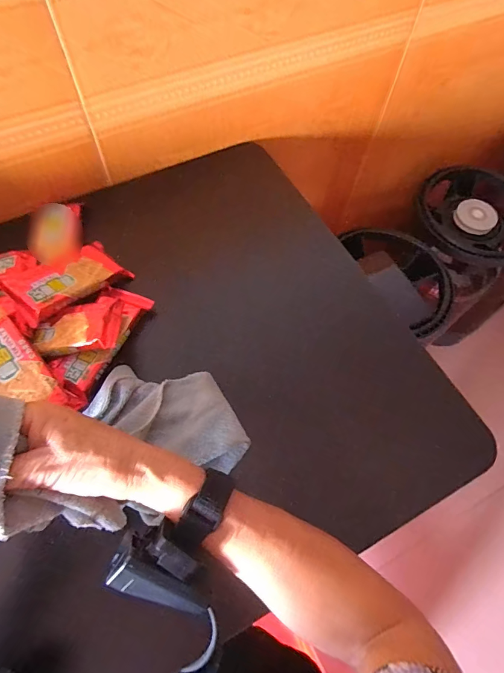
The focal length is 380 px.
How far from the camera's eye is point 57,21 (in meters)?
0.346

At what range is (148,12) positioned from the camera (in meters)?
0.374

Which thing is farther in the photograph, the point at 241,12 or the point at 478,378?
the point at 478,378

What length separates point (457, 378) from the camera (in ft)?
4.146

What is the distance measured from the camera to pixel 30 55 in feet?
1.162

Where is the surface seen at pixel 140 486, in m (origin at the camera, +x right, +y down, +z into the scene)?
(-0.075, 0.101, 0.249)

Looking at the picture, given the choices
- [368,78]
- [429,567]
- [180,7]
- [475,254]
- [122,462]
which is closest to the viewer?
[122,462]

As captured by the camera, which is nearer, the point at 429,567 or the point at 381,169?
the point at 381,169

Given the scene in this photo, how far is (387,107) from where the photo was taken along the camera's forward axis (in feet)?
2.054

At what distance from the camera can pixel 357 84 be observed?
1.870 ft

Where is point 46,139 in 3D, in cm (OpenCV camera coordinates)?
(-22.3, -21.1, 41.5)

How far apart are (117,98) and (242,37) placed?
0.154 metres

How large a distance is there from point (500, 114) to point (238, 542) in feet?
3.082

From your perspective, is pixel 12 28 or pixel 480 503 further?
pixel 480 503

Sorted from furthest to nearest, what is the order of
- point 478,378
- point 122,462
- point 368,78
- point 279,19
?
point 478,378, point 368,78, point 279,19, point 122,462

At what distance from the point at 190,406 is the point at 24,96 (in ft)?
1.114

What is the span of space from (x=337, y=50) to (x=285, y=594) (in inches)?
23.94

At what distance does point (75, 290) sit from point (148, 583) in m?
0.271

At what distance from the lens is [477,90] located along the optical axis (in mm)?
708

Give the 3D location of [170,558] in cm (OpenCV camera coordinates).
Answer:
(-5.4, 14.6, 24.2)

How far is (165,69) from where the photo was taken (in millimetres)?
423

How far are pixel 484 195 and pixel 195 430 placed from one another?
0.839 meters

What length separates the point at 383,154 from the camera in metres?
0.720
